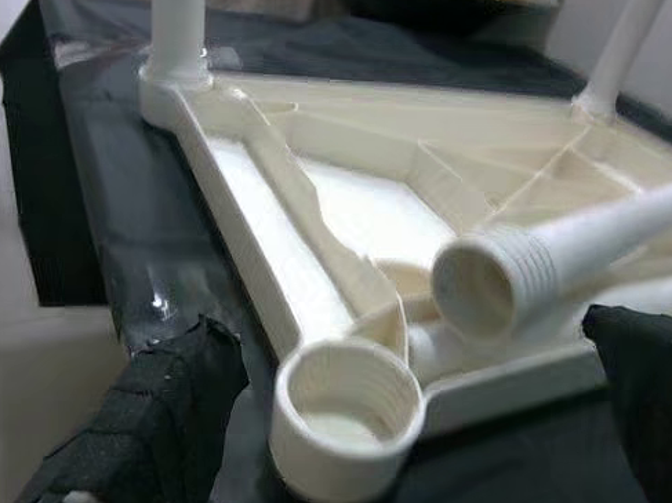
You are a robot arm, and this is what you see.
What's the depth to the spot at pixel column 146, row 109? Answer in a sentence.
From the viewpoint of this photo, the spot at pixel column 146, row 109 is 0.445 meters away.
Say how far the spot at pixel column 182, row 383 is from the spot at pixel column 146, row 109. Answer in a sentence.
Taking depth into account, the spot at pixel column 182, row 383 and the spot at pixel column 146, row 109 are 0.405 meters apart.
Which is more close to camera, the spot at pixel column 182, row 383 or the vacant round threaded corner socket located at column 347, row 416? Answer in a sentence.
Of the spot at pixel column 182, row 383 and the vacant round threaded corner socket located at column 347, row 416, the one in front from the camera's view is the spot at pixel column 182, row 383.
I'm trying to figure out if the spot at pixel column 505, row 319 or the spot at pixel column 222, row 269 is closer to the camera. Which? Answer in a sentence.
Measured from the camera, the closer of the spot at pixel column 505, row 319 and the spot at pixel column 222, row 269 is the spot at pixel column 505, row 319.
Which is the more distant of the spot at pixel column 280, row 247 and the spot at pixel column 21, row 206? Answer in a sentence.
Of the spot at pixel column 280, row 247 and the spot at pixel column 21, row 206, the one farther from the camera is the spot at pixel column 21, row 206.
